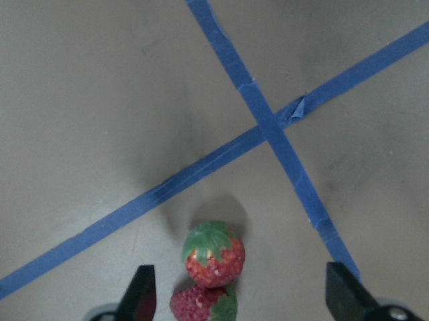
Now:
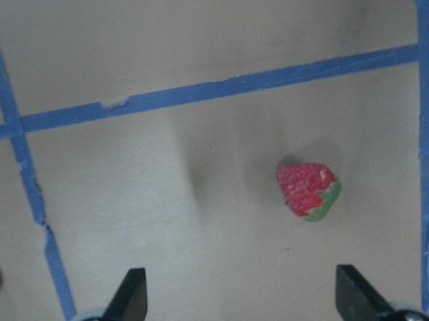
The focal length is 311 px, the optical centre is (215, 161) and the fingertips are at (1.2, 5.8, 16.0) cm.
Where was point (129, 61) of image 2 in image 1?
out of view
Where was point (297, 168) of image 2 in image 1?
[179, 300]
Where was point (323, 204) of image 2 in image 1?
out of view
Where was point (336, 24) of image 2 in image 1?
[167, 139]
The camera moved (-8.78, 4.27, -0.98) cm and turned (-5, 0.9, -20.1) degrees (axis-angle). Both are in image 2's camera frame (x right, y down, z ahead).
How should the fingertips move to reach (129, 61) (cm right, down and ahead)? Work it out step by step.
Same point in image 1: out of view, so can't triangulate
Depth by eye ≈ 17.7 cm
Right of the camera = (x − centre x) × depth / focal length = (129 − 215) × 17.7 / 311 = -4.9 cm
Down from the camera = (y − centre y) × depth / focal length = (61 − 161) × 17.7 / 311 = -5.7 cm
Offset = (right, down, depth) − fingertips = (-4.9, -5.7, 17.7) − (1.2, 5.8, 16.0) = (-6.1, -11.5, 1.7) cm
Between the fingers? no
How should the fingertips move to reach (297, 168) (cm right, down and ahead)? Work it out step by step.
Same point in image 1: (179, 300)
Lens distortion: small
Corrected for the turn = (179, 300) rotated by (5, -0.9, 20.1) degrees = (136, 249)
Shift in x = 136 − 297 = -161 px
Pixels from centre = 136 − 215 = -79 px
Depth = (focal length × move right − pixels from centre × move ahead) / shift = (311 × (-8.78) − (-79) × (-0.98)) / (-161) = (-2730.58 − 77.42) / (-161) = -2808 / (-161) = 17.4 cm
Right of the camera = (x − centre x) × depth / focal length = (297 − 215) × 17.4 / 311 = 4.6 cm
Down from the camera = (y − centre y) × depth / focal length = (168 − 161) × 17.4 / 311 = 0.4 cm
Offset = (right, down, depth) − fingertips = (4.6, 0.4, 17.4) − (1.2, 5.8, 16.0) = (3.4, -5.4, 1.4) cm
Between the fingers? no
